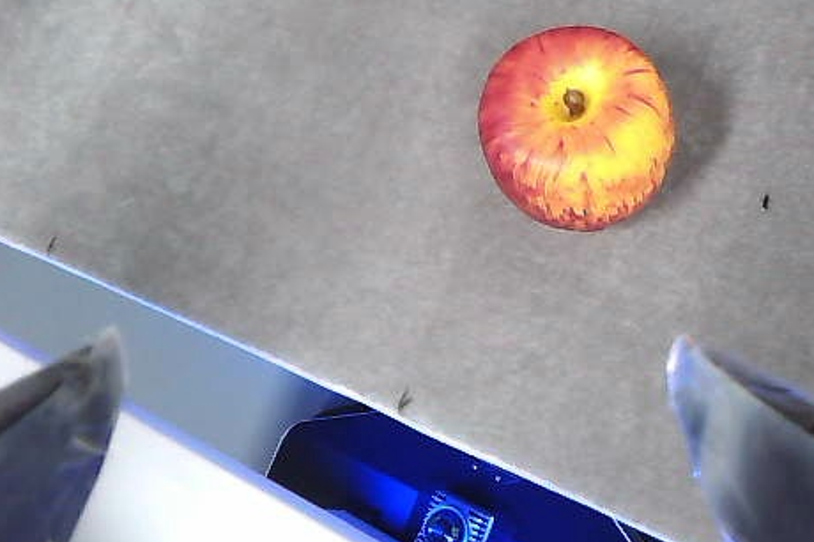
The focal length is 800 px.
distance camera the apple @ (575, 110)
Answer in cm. 28.0
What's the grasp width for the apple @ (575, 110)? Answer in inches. 2.6
